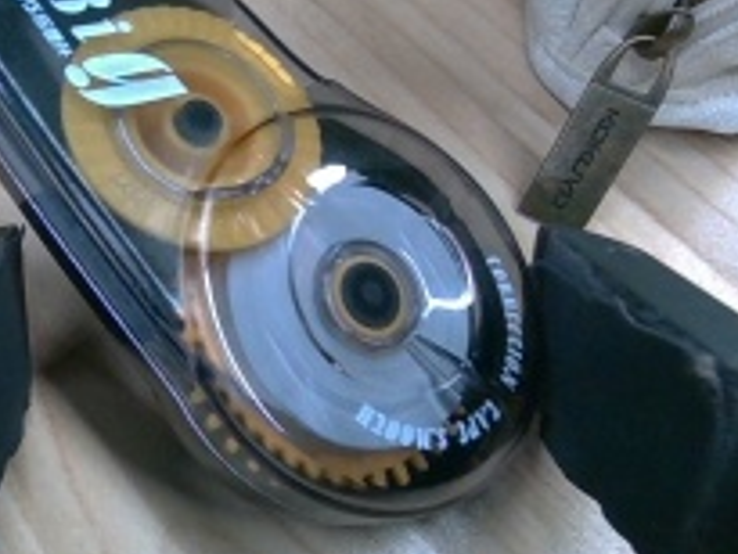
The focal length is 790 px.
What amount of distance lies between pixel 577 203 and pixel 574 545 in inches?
1.88

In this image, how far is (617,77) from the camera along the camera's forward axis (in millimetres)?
118

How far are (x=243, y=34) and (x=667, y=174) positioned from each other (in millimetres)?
78

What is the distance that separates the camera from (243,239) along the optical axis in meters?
0.084

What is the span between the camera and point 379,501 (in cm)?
8.8

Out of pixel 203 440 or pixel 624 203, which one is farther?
pixel 624 203

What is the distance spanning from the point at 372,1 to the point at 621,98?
0.049 m

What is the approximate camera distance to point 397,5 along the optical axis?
5.62 inches

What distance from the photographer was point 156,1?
7.9 cm

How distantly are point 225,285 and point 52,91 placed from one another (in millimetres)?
28

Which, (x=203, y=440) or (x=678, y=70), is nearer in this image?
(x=203, y=440)

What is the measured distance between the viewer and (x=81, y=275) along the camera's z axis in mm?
79

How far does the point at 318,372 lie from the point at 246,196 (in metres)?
0.021

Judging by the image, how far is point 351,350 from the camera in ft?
0.288

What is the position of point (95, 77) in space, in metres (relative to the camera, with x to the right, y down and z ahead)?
(-0.029, -0.021, 0.078)

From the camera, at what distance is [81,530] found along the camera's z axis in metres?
0.093

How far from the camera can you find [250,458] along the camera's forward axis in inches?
3.26

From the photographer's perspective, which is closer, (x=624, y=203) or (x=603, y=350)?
(x=603, y=350)

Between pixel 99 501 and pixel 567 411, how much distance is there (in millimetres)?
56

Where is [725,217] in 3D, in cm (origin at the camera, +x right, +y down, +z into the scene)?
(5.3, -0.9, 13.2)

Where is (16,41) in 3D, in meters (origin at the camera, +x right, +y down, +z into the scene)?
(-0.037, -0.025, 0.076)
